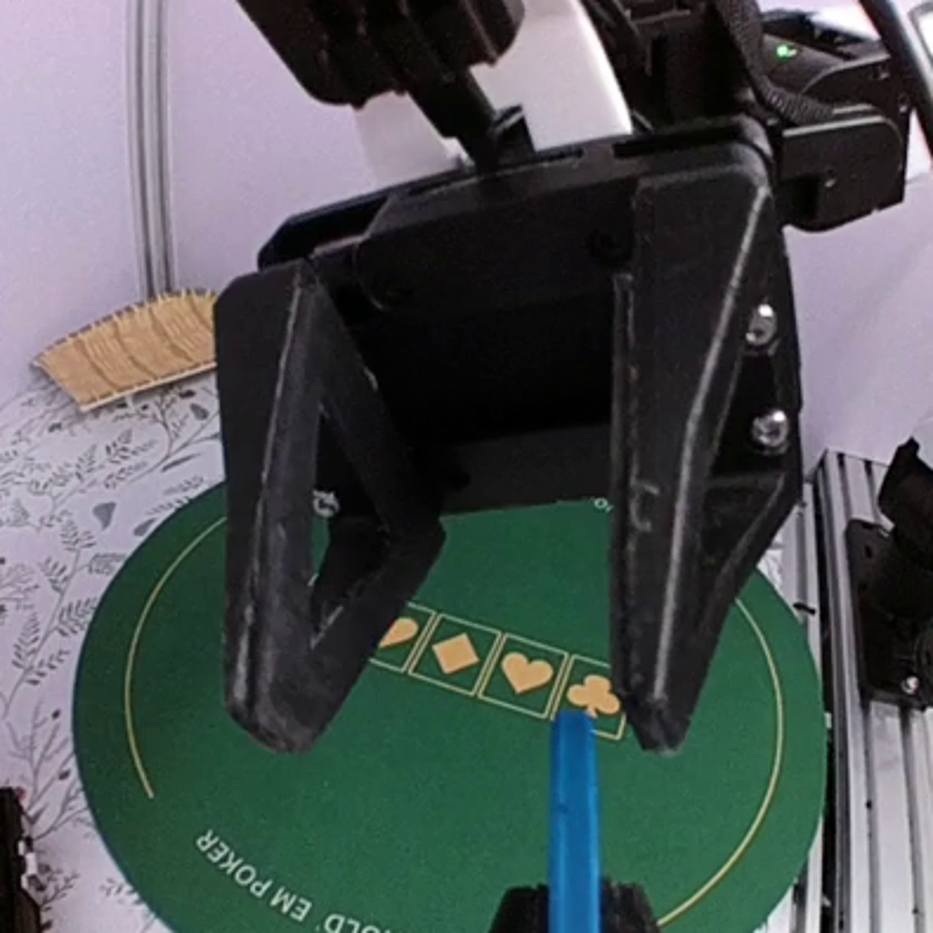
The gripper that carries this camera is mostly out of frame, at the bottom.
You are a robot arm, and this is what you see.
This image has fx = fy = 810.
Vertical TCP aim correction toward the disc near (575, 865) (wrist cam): Up
